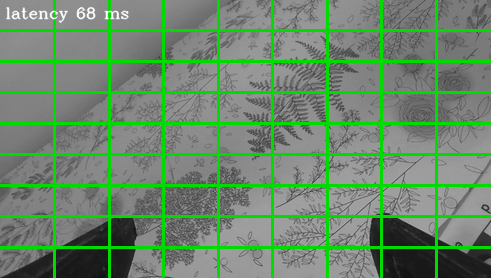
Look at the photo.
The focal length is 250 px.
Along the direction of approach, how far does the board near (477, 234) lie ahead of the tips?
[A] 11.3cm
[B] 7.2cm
[B] 7.2cm
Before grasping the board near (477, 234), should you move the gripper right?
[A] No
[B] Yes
[B] Yes
